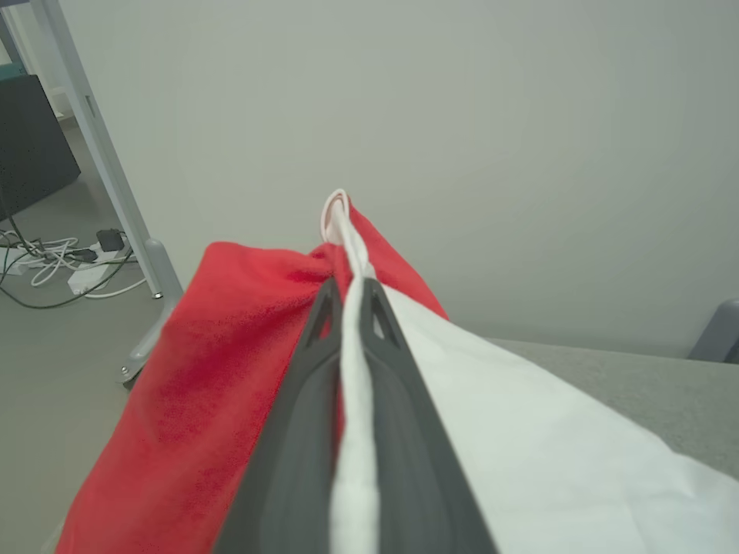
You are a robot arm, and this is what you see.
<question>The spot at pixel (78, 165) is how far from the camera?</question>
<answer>Close to 71.7 in.</answer>
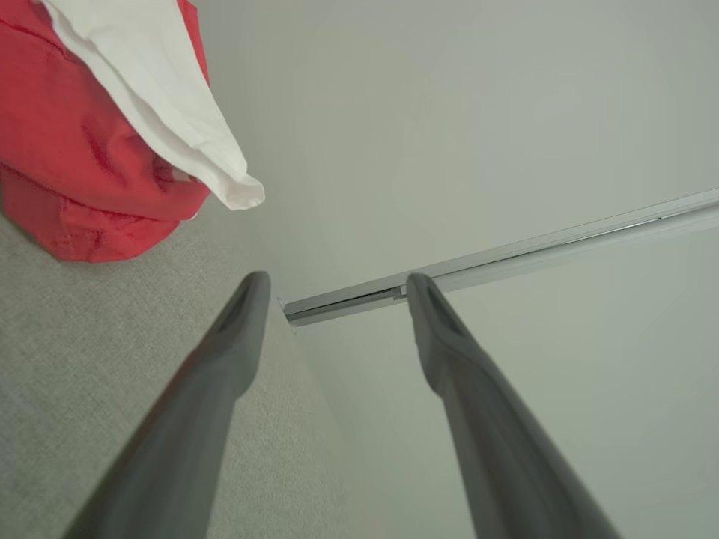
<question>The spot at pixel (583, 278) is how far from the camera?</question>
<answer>Close to 29.1 in.</answer>
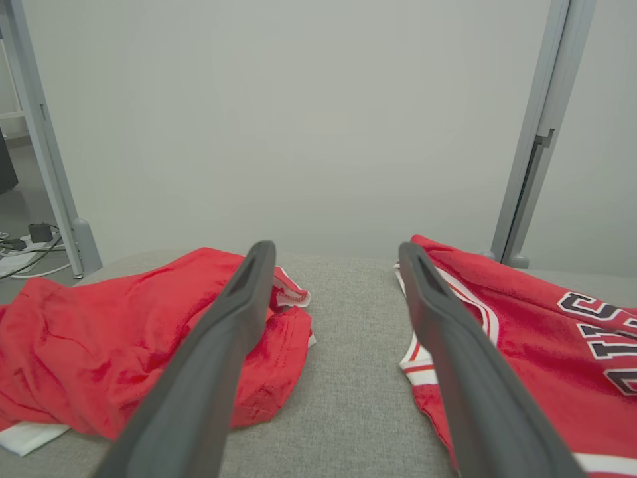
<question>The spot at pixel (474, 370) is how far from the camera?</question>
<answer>Close to 2.5 in.</answer>
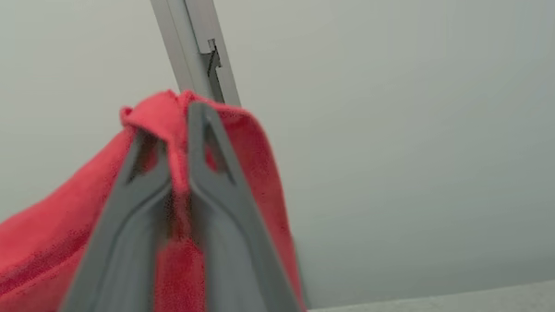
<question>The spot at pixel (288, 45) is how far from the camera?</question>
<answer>Close to 19.4 in.</answer>
